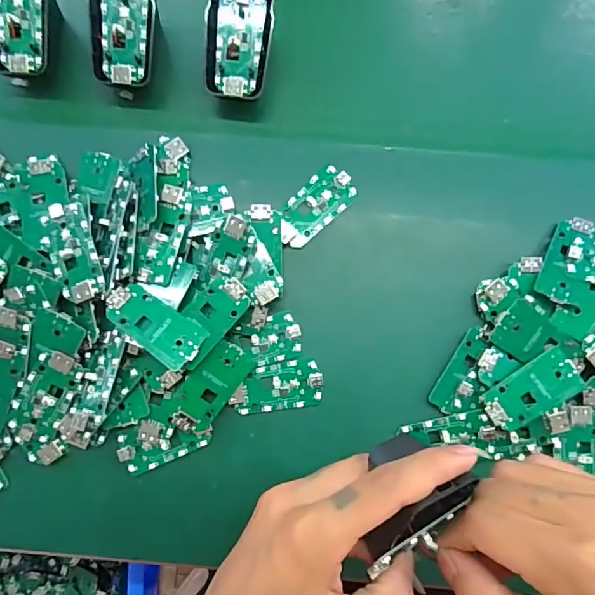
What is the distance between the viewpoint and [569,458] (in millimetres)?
287

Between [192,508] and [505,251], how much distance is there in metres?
0.28

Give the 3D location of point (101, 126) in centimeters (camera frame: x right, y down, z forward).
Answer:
(-14.3, -12.2, 34.6)

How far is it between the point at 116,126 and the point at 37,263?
119 mm

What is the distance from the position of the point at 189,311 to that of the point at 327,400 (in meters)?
0.11

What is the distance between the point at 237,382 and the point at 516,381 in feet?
0.60

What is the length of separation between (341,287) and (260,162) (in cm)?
11.1

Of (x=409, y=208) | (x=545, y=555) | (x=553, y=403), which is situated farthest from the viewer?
(x=409, y=208)

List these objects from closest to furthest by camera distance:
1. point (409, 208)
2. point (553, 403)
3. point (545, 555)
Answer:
point (545, 555), point (553, 403), point (409, 208)

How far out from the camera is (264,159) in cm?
34.8

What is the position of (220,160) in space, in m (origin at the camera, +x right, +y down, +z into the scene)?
(-0.056, -0.096, 0.340)

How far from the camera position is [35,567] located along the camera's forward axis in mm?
602

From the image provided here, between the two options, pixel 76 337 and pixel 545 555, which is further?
pixel 76 337

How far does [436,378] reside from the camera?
30.3 cm

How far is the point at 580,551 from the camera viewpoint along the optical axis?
6.20 inches

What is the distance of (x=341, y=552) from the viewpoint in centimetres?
17.5

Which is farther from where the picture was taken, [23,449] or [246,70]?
[246,70]

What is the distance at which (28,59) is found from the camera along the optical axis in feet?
1.11

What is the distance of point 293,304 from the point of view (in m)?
0.31

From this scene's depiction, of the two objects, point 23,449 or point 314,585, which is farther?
point 23,449

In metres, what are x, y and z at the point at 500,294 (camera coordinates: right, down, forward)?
(0.134, 0.000, 0.305)

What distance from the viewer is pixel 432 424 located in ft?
0.96

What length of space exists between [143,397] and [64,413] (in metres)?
0.05
